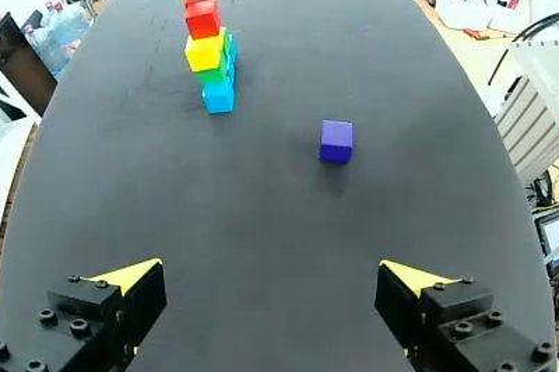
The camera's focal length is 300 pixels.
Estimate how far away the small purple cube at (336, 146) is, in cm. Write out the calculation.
Actual span ≈ 3.9 cm
Edge pixels: (335, 161), (338, 122)
Span in pixels = √((338 - 335)² + (161 - 122)²) = 39 px
Distance = focal length · actual span / span in pixels = 300 · 3.9 / 39 = 30.0 cm
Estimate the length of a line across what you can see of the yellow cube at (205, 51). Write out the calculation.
Actual span ≈ 4.0 cm
Edge pixels: (185, 57), (222, 47)
Span in pixels = √((222 - 185)² + (57 - 47)²) = 38 px
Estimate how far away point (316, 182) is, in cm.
28.8
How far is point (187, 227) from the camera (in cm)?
27.7
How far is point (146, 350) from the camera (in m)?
0.214
